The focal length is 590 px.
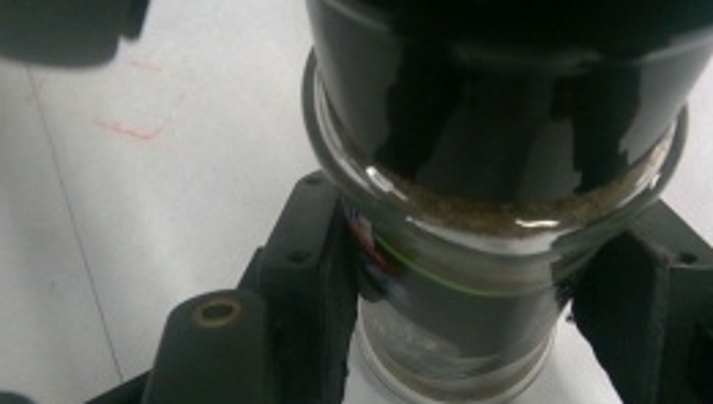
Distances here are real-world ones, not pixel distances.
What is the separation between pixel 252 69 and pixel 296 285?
0.12m

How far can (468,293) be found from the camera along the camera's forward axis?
0.198 feet

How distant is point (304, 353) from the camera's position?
0.07 meters

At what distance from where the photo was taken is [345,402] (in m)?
0.12

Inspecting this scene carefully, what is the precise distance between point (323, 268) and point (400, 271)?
0.01m

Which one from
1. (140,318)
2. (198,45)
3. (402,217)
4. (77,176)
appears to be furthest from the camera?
(198,45)

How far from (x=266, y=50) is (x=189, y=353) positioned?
0.13 metres

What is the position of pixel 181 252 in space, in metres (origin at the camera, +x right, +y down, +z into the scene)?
(-0.041, 0.012, 0.144)

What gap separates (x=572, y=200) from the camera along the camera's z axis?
4.9cm

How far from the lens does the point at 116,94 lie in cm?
17.3

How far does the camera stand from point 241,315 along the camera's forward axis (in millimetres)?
64

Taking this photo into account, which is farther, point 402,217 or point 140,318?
point 140,318

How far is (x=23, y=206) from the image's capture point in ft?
0.51

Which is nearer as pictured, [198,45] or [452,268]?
[452,268]

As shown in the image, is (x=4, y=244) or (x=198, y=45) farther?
(x=198, y=45)

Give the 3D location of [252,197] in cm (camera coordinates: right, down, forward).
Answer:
(-2.5, -0.1, 15.1)

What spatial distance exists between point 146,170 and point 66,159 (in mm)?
22

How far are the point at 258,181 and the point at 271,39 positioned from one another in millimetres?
51

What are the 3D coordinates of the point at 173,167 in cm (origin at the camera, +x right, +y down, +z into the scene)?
(-4.7, -0.9, 15.8)

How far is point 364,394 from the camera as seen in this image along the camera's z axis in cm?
12.2

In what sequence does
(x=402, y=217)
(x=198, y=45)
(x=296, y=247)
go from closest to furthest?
(x=402, y=217) < (x=296, y=247) < (x=198, y=45)

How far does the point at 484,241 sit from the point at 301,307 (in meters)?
0.03

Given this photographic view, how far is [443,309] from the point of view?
0.07 metres
